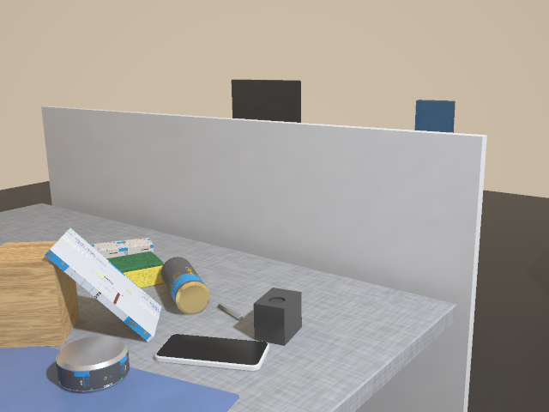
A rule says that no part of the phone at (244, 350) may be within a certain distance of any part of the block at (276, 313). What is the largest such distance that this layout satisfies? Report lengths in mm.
12

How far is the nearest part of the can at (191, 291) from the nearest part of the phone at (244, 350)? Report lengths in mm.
71

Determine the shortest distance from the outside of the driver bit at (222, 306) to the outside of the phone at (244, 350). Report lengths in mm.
70

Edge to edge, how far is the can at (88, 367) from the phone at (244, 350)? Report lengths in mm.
35

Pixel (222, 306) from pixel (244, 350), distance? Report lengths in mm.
151

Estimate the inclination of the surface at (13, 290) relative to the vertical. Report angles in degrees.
0

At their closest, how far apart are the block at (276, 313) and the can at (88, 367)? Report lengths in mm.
173

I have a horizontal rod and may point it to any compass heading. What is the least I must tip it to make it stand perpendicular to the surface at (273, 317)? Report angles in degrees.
0

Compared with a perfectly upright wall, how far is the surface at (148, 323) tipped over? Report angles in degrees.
44

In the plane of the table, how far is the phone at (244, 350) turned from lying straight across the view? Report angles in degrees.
12

